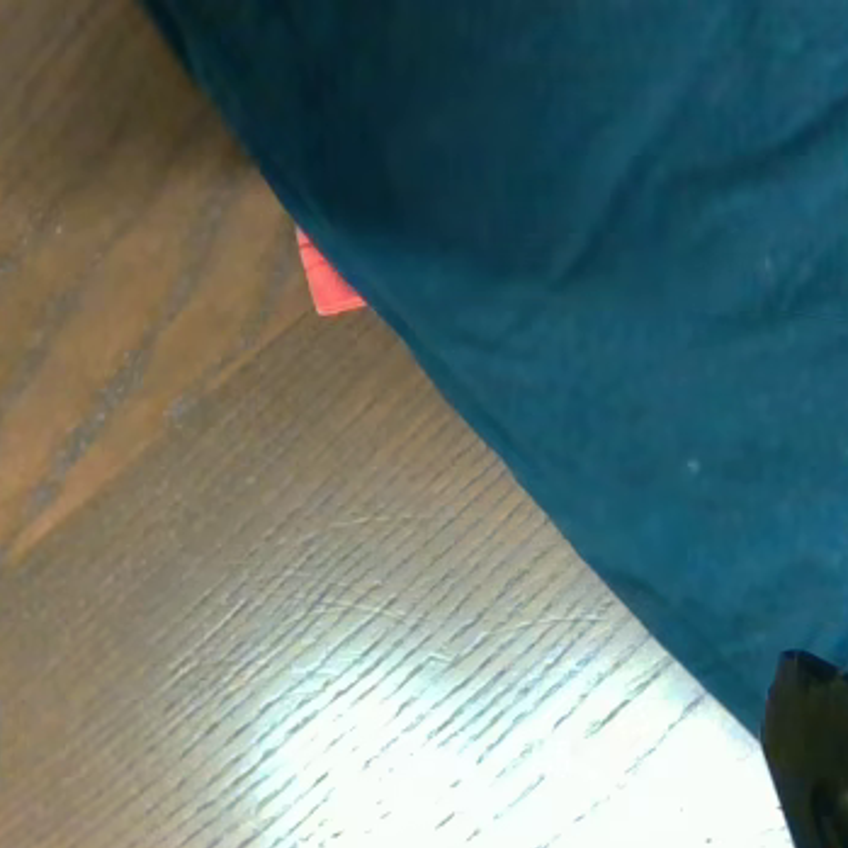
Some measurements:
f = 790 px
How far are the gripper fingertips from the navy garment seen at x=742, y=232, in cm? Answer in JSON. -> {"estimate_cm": 16.8}
